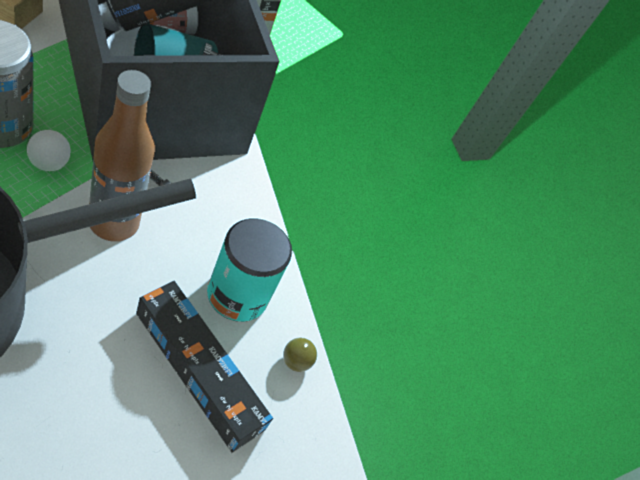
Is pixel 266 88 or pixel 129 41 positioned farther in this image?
pixel 129 41

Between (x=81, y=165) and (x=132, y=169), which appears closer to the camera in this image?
(x=132, y=169)

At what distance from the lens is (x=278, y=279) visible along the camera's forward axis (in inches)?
32.05

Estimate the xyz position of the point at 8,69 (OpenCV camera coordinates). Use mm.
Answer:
(-330, -180, 805)

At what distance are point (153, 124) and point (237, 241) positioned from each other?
0.206 meters

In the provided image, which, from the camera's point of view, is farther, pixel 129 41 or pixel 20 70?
pixel 129 41

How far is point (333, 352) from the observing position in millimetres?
1855

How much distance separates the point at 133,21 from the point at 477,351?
137.1 cm

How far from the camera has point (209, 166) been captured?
0.983m

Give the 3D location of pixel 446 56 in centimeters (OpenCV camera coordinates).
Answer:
(43.8, -63.5, 263.3)

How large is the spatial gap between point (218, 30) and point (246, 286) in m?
0.413

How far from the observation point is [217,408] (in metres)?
0.767

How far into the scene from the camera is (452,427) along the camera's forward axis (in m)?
1.840

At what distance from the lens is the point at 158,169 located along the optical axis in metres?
0.956

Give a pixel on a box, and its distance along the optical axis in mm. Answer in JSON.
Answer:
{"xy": [203, 365], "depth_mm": 787}

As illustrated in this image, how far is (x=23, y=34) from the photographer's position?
0.830 meters

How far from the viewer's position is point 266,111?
2.232 m

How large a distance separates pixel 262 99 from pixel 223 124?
0.060 m
